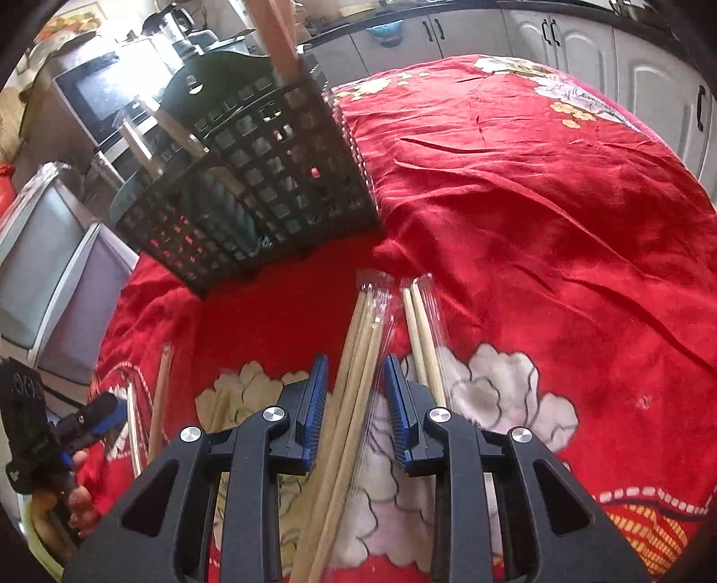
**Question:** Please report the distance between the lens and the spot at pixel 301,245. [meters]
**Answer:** 0.184

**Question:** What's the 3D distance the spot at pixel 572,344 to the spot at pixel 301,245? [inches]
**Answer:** 6.7

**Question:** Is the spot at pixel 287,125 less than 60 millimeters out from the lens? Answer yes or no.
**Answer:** No.

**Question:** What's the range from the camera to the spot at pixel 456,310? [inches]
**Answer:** 4.7

